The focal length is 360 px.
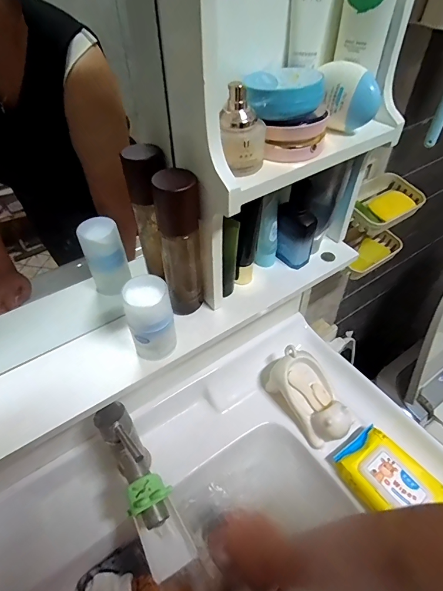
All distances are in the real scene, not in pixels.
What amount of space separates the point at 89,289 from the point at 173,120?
25.4 centimetres

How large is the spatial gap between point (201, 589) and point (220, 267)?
468 millimetres

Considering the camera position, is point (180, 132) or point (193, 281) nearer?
point (180, 132)

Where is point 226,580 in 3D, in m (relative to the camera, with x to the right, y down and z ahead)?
(0.007, 0.422, 0.529)

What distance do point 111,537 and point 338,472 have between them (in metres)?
0.360

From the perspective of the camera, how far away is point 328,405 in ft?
2.001

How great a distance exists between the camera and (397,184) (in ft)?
1.916

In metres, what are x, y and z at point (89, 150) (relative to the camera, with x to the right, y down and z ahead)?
(-0.242, -0.266, 0.655)

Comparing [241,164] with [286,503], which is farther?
[286,503]

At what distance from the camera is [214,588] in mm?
518

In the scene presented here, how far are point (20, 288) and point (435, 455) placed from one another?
2.846ft

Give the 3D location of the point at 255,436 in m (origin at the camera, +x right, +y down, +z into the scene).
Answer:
(0.059, 0.246, 0.621)

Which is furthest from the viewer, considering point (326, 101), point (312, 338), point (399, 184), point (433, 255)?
point (433, 255)

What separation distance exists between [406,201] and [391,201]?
0.023 meters

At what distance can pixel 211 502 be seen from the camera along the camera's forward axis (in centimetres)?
60.4

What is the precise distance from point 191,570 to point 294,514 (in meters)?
0.185

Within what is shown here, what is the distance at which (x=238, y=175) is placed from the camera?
1.053ft

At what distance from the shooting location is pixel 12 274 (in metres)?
0.798

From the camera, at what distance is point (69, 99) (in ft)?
1.999

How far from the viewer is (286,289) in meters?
0.501

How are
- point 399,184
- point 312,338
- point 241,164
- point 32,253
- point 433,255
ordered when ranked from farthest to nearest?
point 32,253, point 433,255, point 312,338, point 399,184, point 241,164

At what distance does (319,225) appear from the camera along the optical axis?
49.2cm

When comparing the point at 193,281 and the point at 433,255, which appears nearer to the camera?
the point at 193,281
